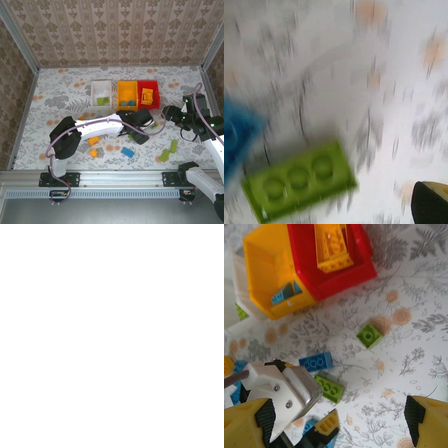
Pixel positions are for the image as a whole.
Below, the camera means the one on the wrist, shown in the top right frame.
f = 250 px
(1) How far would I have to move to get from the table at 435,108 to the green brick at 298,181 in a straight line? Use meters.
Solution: 0.095 meters
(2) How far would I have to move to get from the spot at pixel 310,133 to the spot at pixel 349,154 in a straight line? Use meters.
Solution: 0.028 meters
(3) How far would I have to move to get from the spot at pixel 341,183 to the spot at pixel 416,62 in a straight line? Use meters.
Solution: 0.086 meters
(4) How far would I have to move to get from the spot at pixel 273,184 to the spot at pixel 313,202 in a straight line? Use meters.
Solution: 0.026 meters
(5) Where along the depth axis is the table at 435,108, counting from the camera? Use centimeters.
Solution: 16.2 centimeters
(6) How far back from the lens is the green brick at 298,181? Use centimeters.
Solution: 15.0 centimeters
